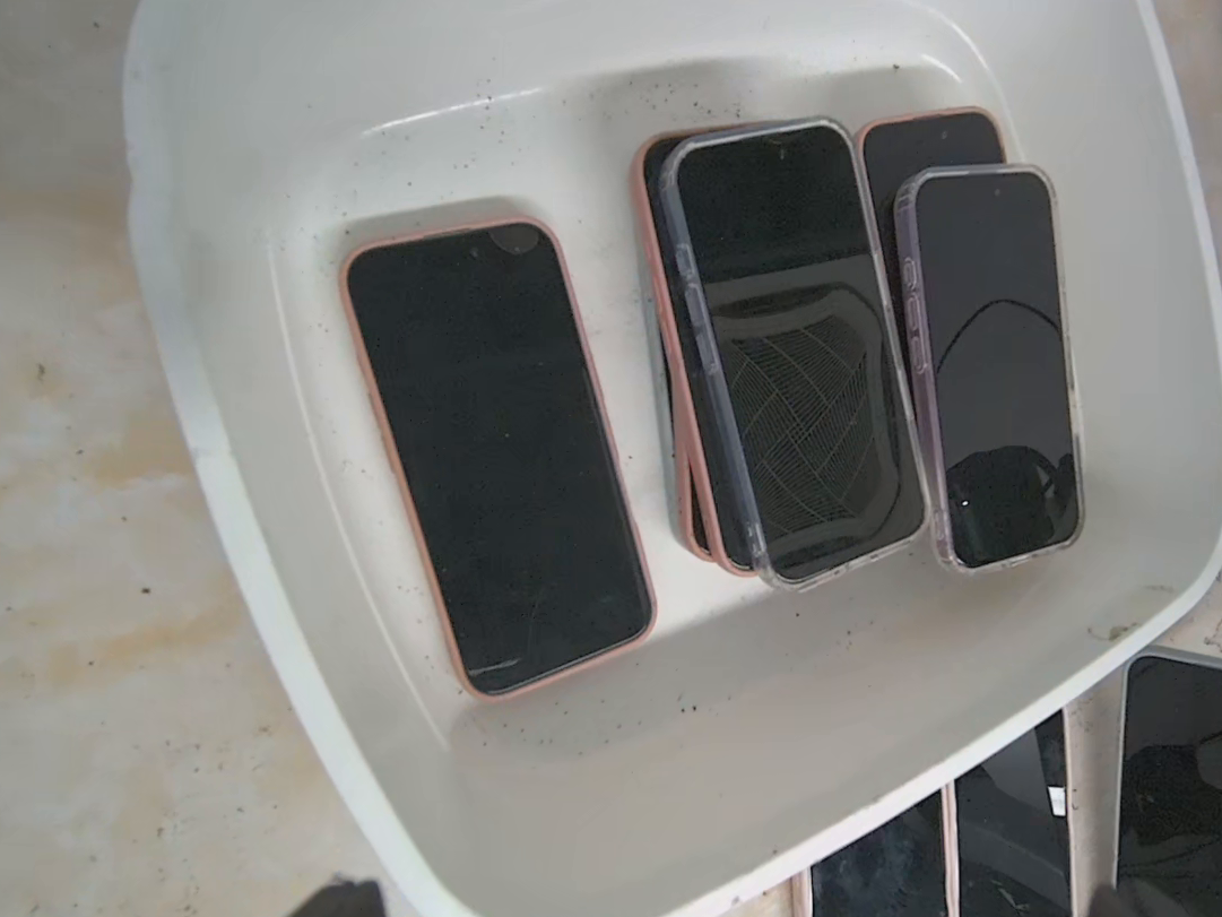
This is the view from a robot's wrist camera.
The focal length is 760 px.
Judging by the image, how wide do you think the phone at (486,396) is? Reply in plain English.

Probably around 71 millimeters.

Report the depth value at the phone at (486,396). Reply in plain English.

Somewhere near 257 millimeters.

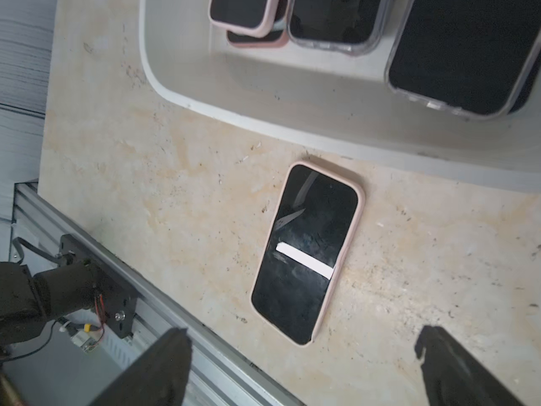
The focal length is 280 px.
Report the depth value at the pink-cased phone at (336,177). Reply in plain English.

Somewhere near 238 millimeters.

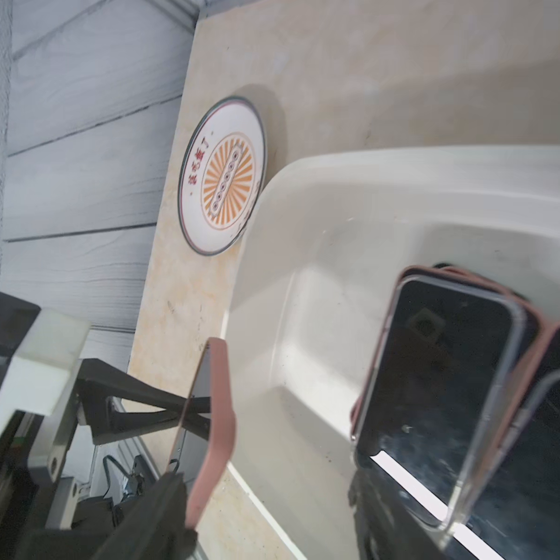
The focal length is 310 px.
Report the depth value at the phone at (453,331). Reply in plain English.

Somewhere near 202 millimeters.

